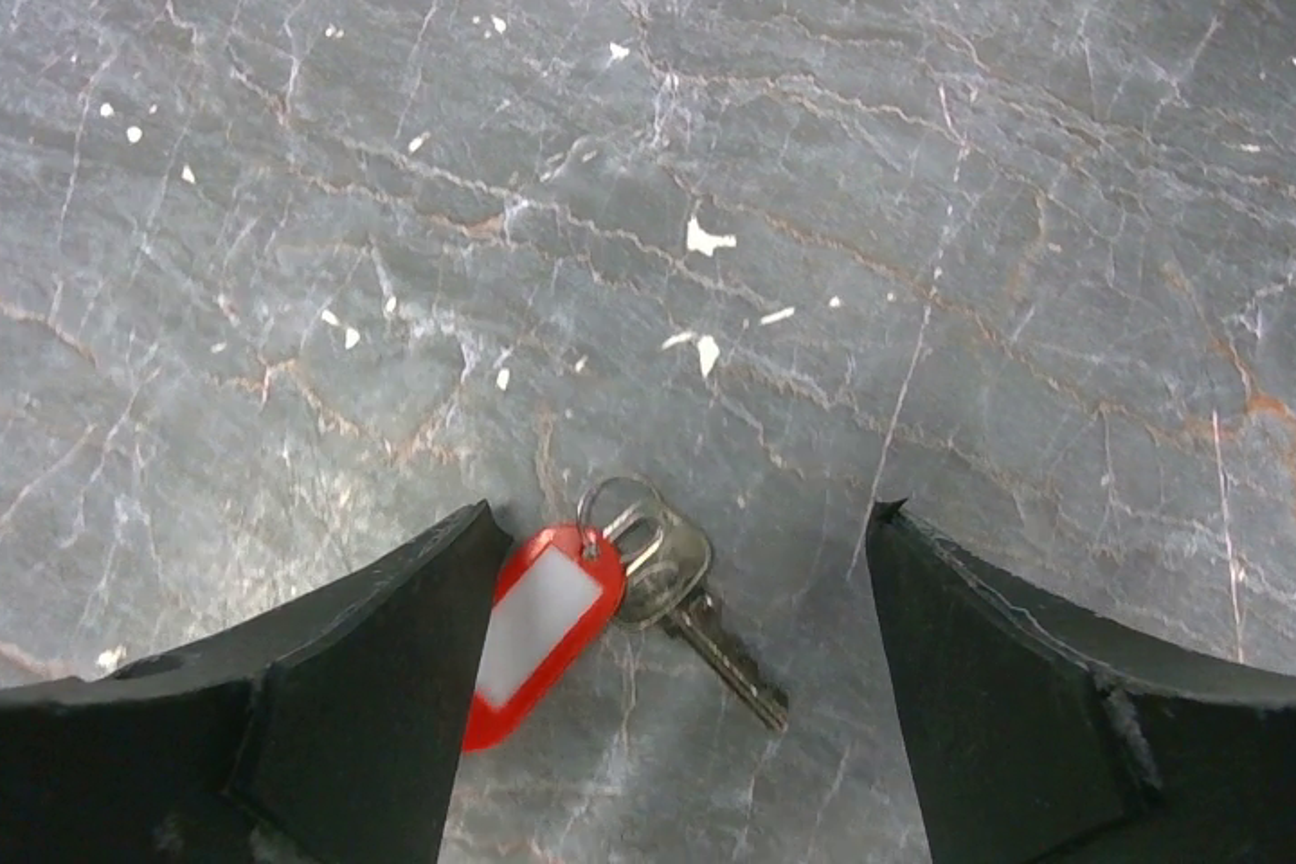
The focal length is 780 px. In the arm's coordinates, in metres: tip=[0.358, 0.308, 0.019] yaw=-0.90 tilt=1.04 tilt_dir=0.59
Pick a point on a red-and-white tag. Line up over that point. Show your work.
Red-and-white tag: at (539, 634)
Spot straight below the gripper: (675, 523)
Error right in the image ~ -0.027 m
Error up in the image ~ -0.022 m
Image right, in the arm's axes = (cos(yaw), sin(yaw)) = (cos(-0.90), sin(-0.90)) = (0.622, -0.783)
Image up, in the arm's axes = (-sin(yaw), cos(yaw)) = (0.783, 0.622)
Move = error right * image right + error up * image up = -0.027 * (0.622, -0.783) + (-0.022) * (0.783, 0.622) = (-0.034, 0.007) m
Goal = tip + move = (0.358, 0.308) + (-0.034, 0.007) = (0.324, 0.315) m
Distance to move = sqrt((-0.034)**2 + 0.007**2) = 0.035 m
Lined up to begin with (within 0.02 m)? 0.035 >= 0.02, so no
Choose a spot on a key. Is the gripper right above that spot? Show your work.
Key: at (708, 621)
Spot straight below the gripper: (675, 523)
Error right in the image ~ 0.006 m
Error up in the image ~ -0.020 m
Image right, in the arm's axes = (cos(yaw), sin(yaw)) = (cos(-0.90), sin(-0.90)) = (0.622, -0.783)
Image up, in the arm's axes = (-sin(yaw), cos(yaw)) = (0.783, 0.622)
Move = error right * image right + error up * image up = 0.006 * (0.622, -0.783) + (-0.020) * (0.783, 0.622) = (-0.012, -0.017) m
Goal = tip + move = (0.358, 0.308) + (-0.012, -0.017) = (0.346, 0.291) m
Distance to move = sqrt((-0.012)**2 + (-0.017)**2) = 0.021 m
Lined up (within 0.02 m)? 0.021 >= 0.02, so no
